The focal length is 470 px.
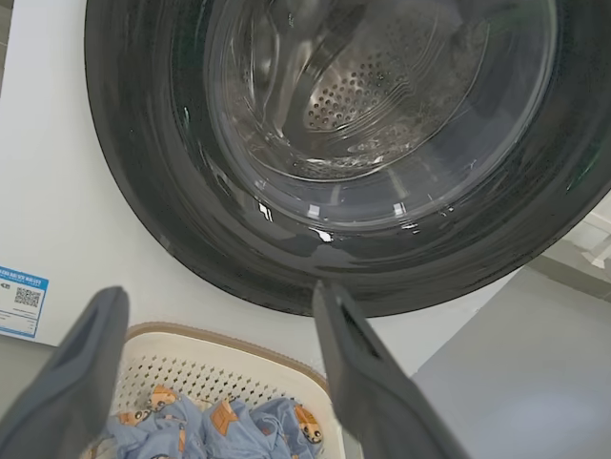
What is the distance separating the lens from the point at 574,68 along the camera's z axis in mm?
424

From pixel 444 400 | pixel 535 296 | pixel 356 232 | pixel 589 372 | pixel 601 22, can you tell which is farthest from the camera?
pixel 535 296

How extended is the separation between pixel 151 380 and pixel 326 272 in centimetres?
24.7

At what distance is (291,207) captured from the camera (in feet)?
1.621

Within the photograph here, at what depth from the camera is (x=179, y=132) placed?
392mm

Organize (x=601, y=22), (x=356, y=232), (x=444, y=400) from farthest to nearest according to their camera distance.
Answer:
1. (x=444, y=400)
2. (x=356, y=232)
3. (x=601, y=22)

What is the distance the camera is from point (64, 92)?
36.9cm

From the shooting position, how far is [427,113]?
0.484 m

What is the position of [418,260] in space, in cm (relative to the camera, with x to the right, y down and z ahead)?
(11.4, 3.1, 50.7)

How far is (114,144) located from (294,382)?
36.2 centimetres

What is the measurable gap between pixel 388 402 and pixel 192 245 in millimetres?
390

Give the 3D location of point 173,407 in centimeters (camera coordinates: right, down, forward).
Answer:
(-15.2, 20.7, 53.7)

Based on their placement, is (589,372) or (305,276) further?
(589,372)

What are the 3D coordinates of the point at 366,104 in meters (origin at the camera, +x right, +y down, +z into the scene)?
(0.059, -0.122, 0.474)

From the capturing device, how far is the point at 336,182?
0.513 metres

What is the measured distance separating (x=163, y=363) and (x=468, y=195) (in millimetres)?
379

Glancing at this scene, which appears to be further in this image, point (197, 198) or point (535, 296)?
point (535, 296)

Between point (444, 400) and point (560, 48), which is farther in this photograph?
point (444, 400)

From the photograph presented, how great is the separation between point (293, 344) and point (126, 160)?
0.339 metres

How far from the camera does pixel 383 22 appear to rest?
0.426 metres

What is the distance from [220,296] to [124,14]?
0.324 meters

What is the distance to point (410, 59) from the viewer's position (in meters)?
0.450

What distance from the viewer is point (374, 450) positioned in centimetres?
8.0
